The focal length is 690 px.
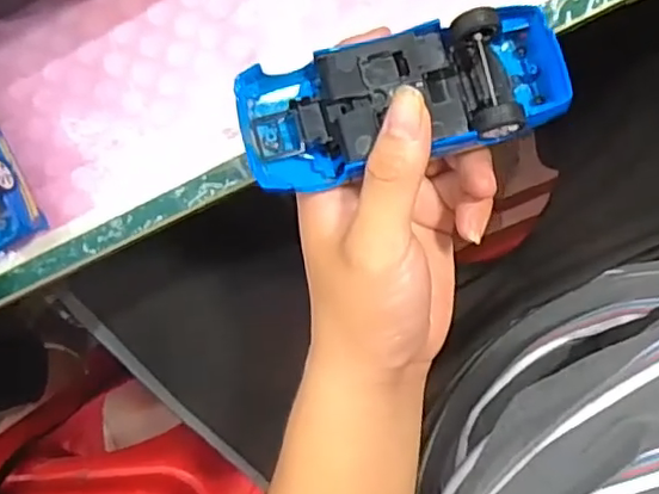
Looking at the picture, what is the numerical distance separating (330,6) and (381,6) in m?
0.026

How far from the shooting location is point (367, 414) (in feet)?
0.978

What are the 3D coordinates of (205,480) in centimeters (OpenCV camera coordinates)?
(-11.4, 21.6, 65.3)

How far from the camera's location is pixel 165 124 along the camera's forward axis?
370 mm

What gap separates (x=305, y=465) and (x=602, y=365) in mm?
143

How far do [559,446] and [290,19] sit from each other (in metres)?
0.242

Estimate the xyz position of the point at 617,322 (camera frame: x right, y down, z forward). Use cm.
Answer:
(15.0, 3.9, 35.4)

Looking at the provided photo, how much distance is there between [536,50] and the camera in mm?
286

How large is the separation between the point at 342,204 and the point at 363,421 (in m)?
0.095

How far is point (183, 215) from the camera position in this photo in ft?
1.220

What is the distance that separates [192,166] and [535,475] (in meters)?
0.226

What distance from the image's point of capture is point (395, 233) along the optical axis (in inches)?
10.03

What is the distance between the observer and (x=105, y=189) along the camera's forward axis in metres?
0.383

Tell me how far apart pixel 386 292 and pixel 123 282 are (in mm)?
304

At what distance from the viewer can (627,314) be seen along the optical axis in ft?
1.167

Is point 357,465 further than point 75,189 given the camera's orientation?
No

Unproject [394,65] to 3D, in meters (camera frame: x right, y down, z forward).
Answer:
(0.027, -0.074, 0.275)

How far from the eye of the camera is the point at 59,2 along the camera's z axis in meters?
0.381

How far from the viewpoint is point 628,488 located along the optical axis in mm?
265
